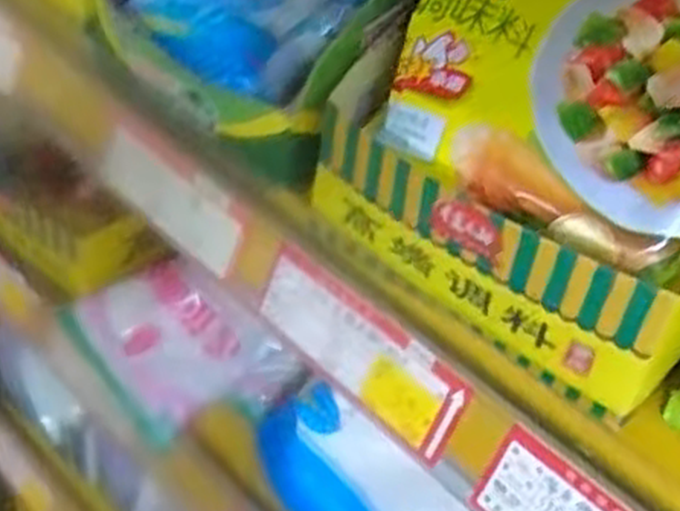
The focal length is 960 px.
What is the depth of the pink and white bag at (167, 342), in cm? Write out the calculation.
Opposite edges: (153, 266), (259, 408)
Physical size ~ 10.2 cm
Apparent size = sqrt((259 - 153)**2 + (408 - 266)**2) = 177 px
Depth = focal length * physical size / apparent size = 960 * 10.2 / 177 = 55.3 cm
